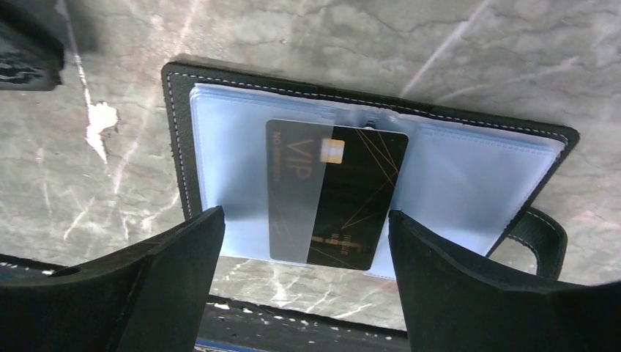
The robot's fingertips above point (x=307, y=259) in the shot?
Yes.
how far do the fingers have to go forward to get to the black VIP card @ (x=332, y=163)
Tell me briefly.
Something like 0.7 cm.
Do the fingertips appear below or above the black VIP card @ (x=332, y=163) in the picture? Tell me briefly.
The fingertips appear below the black VIP card @ (x=332, y=163) in the picture.
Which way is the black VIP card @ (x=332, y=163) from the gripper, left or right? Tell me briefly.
Easy: right.
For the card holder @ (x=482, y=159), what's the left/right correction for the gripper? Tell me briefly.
7.2 cm right, roughly.
